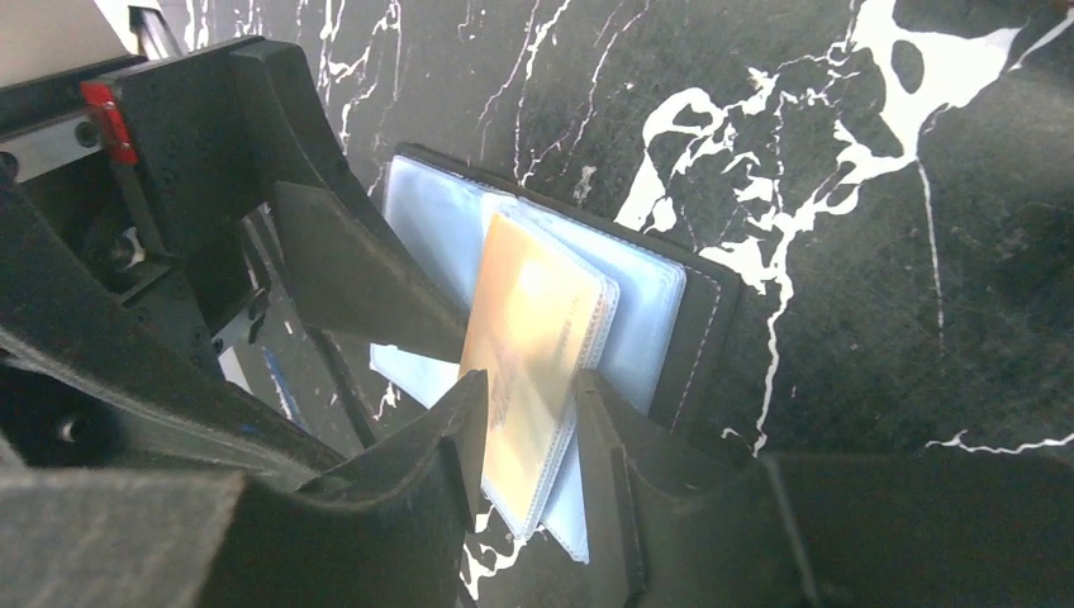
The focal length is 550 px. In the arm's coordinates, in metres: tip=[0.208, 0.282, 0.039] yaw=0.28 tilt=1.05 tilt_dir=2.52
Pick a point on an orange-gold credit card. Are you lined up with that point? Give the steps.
Orange-gold credit card: pixel (542, 309)
Where the gripper would land if lowered vertically: (559, 373)
Error right in the image ≈ -0.007 m
Error up in the image ≈ 0.018 m
Image right, in the arm's axes = (cos(yaw), sin(yaw)) = (cos(0.28), sin(0.28)) = (0.961, 0.276)
Image up, in the arm's axes = (-sin(yaw), cos(yaw)) = (-0.276, 0.961)
Move = error right × image right + error up × image up = -0.007 × (0.961, 0.276) + 0.018 × (-0.276, 0.961) = (-0.012, 0.015) m
Target = tip + move = (0.208, 0.282) + (-0.012, 0.015) = (0.196, 0.297) m
Distance to move = √((-0.012)² + 0.015²) = 0.019 m
Lined up (within 0.02 m)? 0.019 < 0.02, so yes
